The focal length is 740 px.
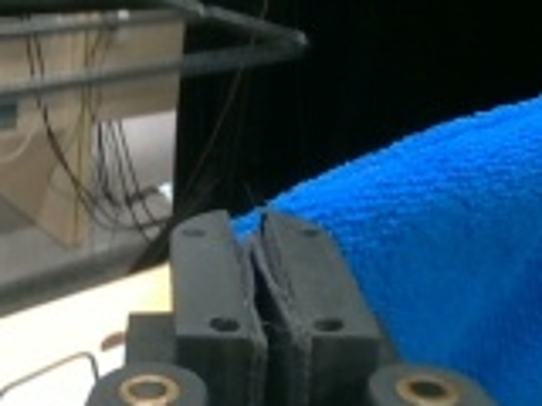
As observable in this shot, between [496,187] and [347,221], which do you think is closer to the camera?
[347,221]

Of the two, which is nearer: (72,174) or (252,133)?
(252,133)

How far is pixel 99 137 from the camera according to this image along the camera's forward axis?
1.782 meters

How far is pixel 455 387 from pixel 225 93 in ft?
4.833

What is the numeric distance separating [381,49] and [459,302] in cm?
144.4

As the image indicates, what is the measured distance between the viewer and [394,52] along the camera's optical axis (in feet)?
5.041

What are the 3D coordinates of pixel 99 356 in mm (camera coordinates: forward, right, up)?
(514, -124, -111)

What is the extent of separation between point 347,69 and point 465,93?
27.8 centimetres

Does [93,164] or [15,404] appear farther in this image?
[93,164]

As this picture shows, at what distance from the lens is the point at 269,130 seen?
5.313 ft

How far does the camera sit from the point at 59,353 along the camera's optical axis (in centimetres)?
52.6

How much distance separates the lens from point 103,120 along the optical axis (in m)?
1.716

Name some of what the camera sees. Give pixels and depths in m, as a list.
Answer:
- blue towel (486, 285): 0.165 m

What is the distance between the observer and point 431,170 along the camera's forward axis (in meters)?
0.151

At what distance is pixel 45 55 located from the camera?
1.555m

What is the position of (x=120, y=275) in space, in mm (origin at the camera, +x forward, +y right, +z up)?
(1755, -370, -177)

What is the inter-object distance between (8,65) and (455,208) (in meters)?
1.513

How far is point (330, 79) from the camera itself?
5.354 feet
